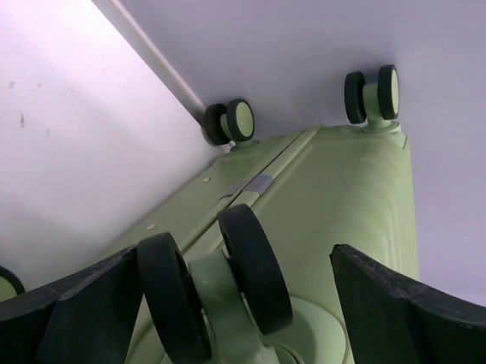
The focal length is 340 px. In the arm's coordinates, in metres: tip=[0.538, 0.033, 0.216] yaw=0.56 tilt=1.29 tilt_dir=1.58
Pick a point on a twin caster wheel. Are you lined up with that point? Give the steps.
Twin caster wheel: at (250, 266)
Spot straight below the gripper: (8, 242)
Offset right in the image ≈ -0.028 m (measured parallel to the ground, though from here the point appears right of the landing spot)
Offset up in the image ≈ -0.005 m
Image right, in the arm's axes = (cos(yaw), sin(yaw)) = (cos(0.56), sin(0.56)) = (0.847, 0.531)
Image up, in the arm's axes = (-sin(yaw), cos(yaw)) = (-0.531, 0.847)
Move = offset right * image right + offset up * image up = -0.028 * (0.847, 0.531) + (-0.005) * (-0.531, 0.847) = (-0.021, -0.019) m
New position = tip + move = (0.538, 0.033) + (-0.021, -0.019) = (0.517, 0.014) m
Length of the move = sqrt((-0.021)^2 + (-0.019)^2) = 0.028 m
Lined up (within 0.02 m)? 0.028 >= 0.02, so no
